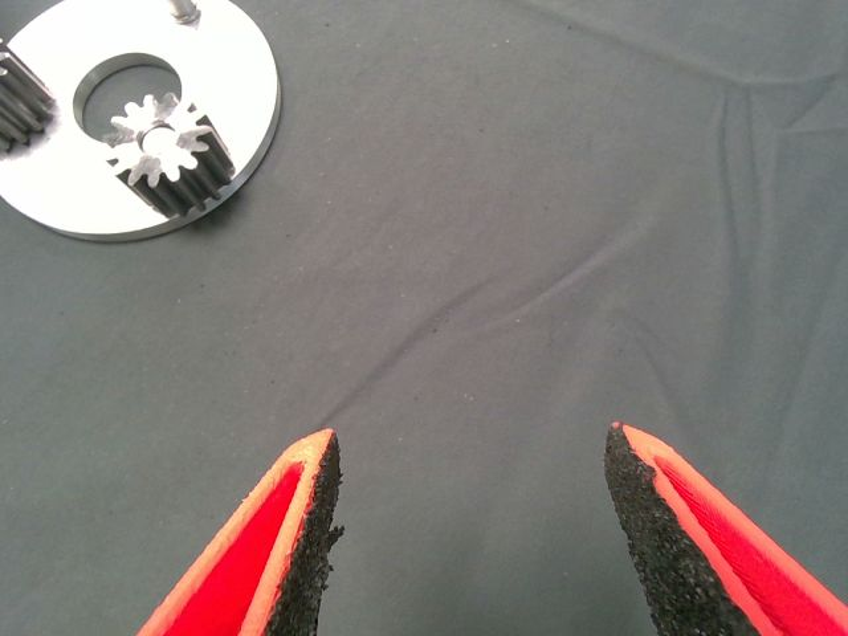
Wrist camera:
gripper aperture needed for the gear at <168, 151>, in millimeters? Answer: 45 millimeters
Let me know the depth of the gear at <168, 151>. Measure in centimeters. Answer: 18.7 centimeters
